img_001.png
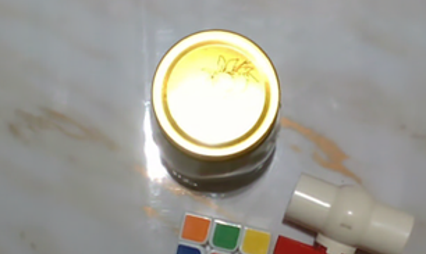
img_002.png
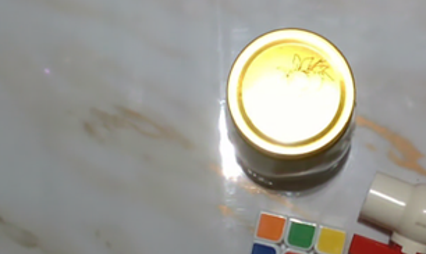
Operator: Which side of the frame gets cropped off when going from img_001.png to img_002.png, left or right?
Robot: right
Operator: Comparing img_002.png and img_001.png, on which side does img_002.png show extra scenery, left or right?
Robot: left
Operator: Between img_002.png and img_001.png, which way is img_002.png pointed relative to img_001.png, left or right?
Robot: left
